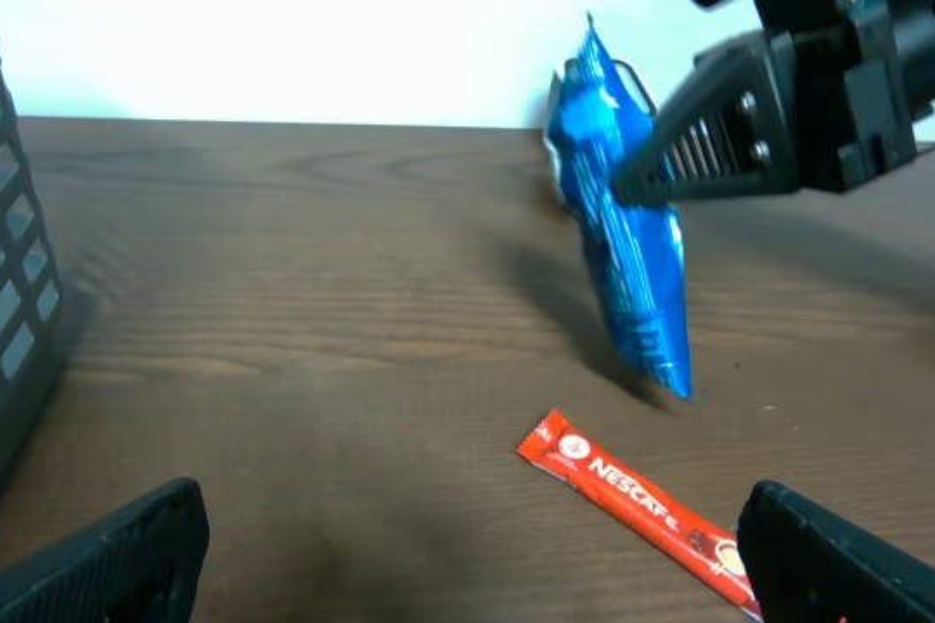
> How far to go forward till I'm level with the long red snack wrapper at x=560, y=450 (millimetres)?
Approximately 152 millimetres
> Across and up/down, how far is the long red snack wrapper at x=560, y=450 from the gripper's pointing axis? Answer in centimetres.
Right 4.6 centimetres, then down 11.4 centimetres
